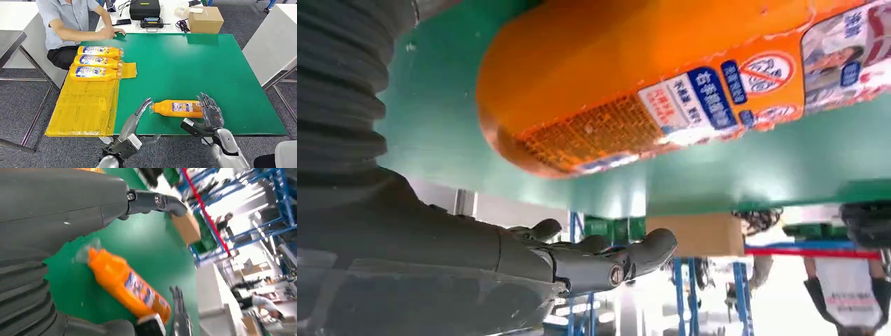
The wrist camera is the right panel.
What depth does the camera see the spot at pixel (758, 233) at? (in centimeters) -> It's roughly 77.4 cm from the lens.
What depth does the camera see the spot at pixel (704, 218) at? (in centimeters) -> It's roughly 76.3 cm from the lens.
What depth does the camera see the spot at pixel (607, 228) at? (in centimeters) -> It's roughly 282.2 cm from the lens.
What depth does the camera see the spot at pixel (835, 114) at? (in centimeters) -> It's roughly 27.0 cm from the lens.
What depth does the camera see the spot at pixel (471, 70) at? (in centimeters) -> It's roughly 19.5 cm from the lens.
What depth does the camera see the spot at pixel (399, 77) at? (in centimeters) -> It's roughly 20.0 cm from the lens.
